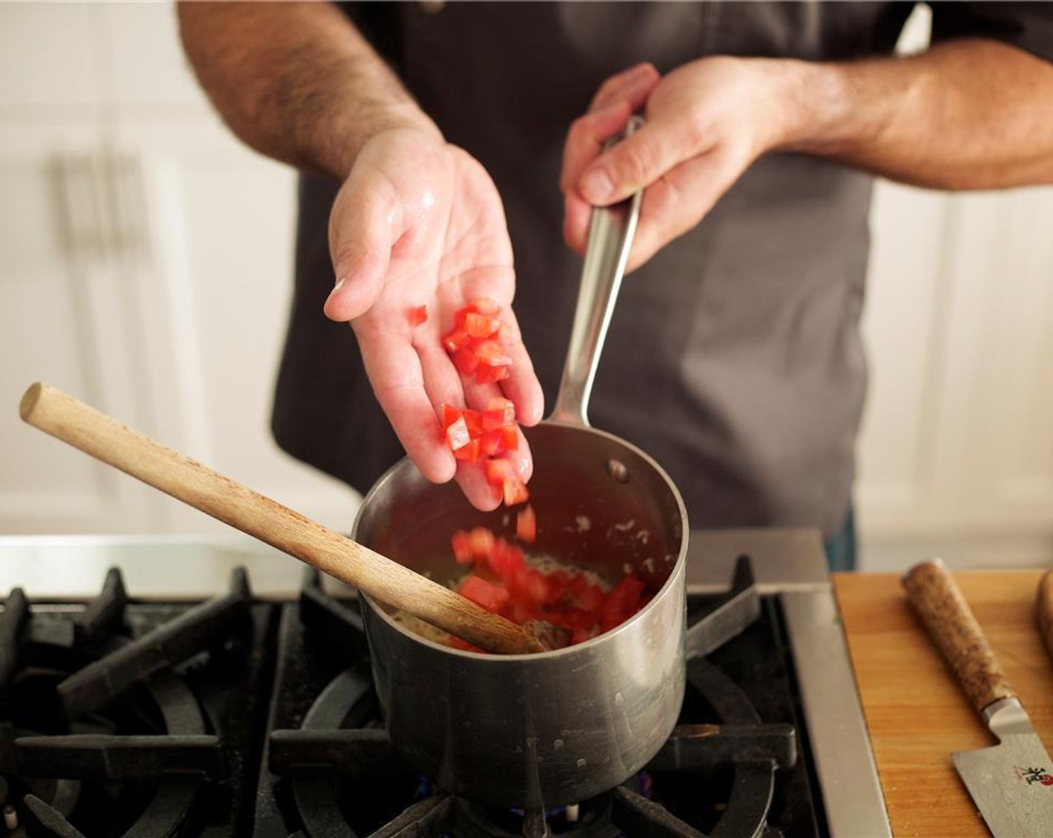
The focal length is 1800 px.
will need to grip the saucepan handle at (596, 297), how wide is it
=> 2.0 centimeters
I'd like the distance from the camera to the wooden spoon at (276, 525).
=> 81.9 centimeters
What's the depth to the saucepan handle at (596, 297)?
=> 104.3 centimeters
